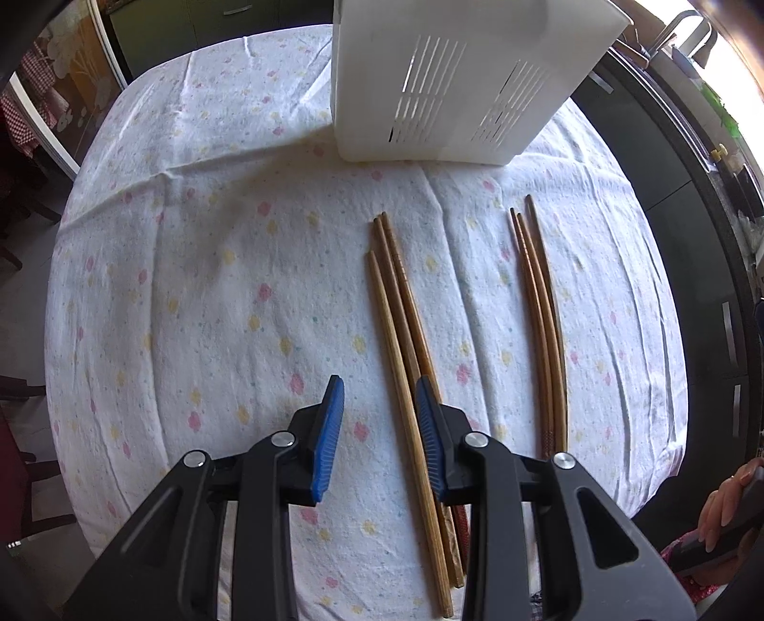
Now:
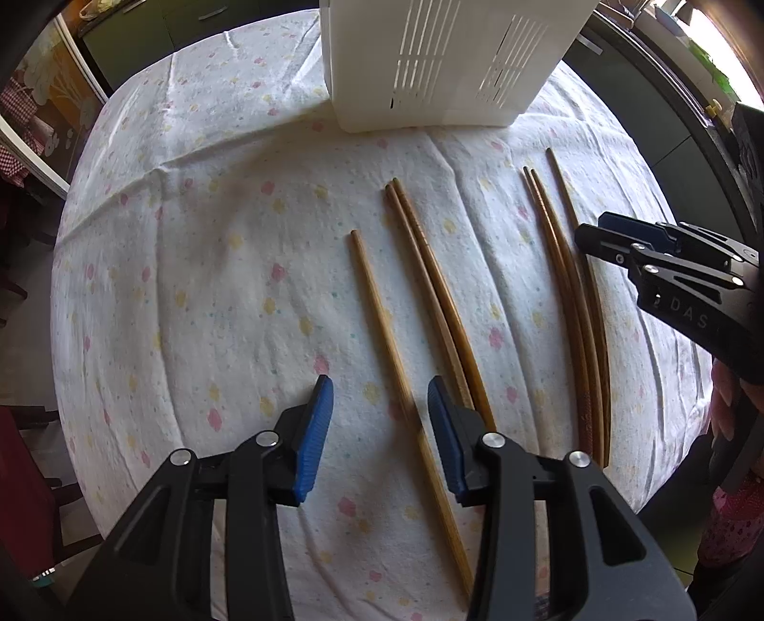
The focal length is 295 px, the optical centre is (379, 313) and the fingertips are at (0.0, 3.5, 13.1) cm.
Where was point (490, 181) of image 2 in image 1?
[476, 221]
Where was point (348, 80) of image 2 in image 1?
[350, 111]
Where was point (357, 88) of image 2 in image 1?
[358, 119]
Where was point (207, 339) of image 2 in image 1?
[194, 347]
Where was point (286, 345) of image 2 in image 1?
[266, 361]
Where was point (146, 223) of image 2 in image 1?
[147, 226]
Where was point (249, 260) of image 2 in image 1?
[239, 277]
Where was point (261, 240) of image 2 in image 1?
[253, 259]
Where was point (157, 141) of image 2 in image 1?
[165, 144]
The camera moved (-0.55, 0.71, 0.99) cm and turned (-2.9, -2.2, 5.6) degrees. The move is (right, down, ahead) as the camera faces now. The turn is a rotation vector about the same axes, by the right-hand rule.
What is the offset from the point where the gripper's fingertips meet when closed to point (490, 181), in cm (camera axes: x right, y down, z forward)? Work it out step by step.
In image 1: (476, 221)
Lens distortion: too large to triangulate
Estimated depth ≈ 15.7 cm
Right of the camera ≈ 6.7 cm
Down from the camera ≈ -8.0 cm
From the fingertips = (right, down, depth) - fingertips = (6.7, -8.0, 15.7) - (0.0, 3.5, 13.1) = (6.7, -11.5, 2.6) cm
Between the fingers? no
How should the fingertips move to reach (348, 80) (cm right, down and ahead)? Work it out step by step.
In image 1: (350, 111)
Lens distortion: too large to triangulate
Estimated depth ≈ 11.3 cm
Right of the camera ≈ -1.6 cm
Down from the camera ≈ -11.7 cm
From the fingertips = (right, down, depth) - fingertips = (-1.6, -11.7, 11.3) - (0.0, 3.5, 13.1) = (-1.6, -15.2, -1.8) cm
Between the fingers? no
